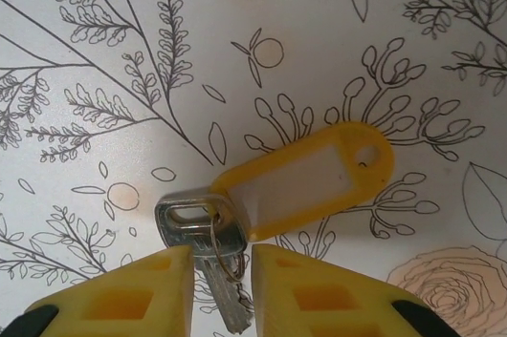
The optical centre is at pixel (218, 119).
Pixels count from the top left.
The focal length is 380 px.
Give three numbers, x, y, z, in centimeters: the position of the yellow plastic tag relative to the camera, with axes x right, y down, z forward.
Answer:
2.9, 1.3, 9.3
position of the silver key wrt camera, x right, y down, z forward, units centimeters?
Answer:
-0.9, 2.8, 10.3
